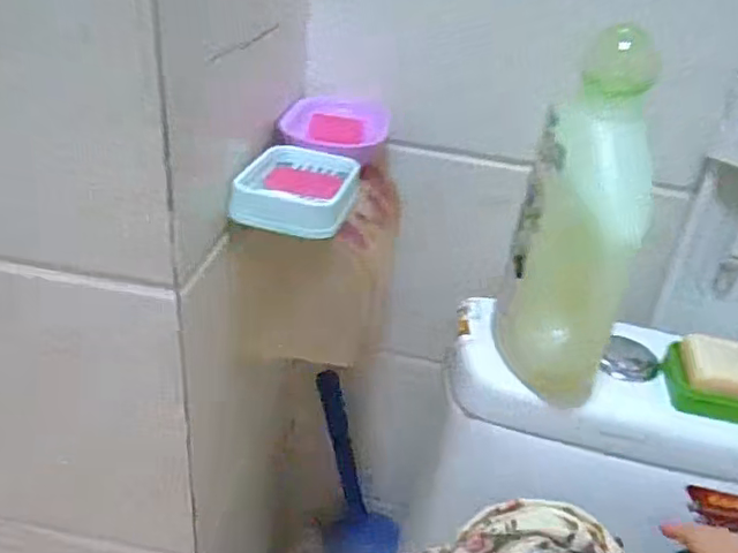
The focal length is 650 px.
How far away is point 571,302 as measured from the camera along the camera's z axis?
572 mm

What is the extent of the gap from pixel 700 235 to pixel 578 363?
0.243 meters

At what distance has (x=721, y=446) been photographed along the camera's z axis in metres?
0.612

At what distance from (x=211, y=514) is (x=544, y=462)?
502mm

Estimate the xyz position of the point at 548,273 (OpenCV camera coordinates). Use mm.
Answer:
(159, -3, 574)

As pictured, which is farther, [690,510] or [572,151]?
[690,510]

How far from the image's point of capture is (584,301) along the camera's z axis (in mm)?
565

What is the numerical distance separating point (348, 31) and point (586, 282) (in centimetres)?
41.0

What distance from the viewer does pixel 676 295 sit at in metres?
0.749

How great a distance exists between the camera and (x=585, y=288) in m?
0.560

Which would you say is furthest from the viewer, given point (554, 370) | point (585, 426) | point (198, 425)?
point (198, 425)

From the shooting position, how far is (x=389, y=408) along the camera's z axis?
0.976 meters

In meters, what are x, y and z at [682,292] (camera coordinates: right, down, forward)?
(0.359, 0.018, 0.744)

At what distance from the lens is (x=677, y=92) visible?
69.6 centimetres

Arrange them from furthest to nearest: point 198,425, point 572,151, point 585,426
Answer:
point 198,425
point 585,426
point 572,151

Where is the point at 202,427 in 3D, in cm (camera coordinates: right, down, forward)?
(-24.4, 22.2, 94.7)

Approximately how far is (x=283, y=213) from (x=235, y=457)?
594mm

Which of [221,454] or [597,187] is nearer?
[597,187]

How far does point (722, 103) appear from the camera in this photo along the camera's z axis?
0.654 meters

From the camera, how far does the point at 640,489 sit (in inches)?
25.55

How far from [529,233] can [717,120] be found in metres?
0.254

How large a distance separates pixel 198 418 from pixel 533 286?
574mm

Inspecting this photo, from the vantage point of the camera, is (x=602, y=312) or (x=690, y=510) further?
(x=690, y=510)
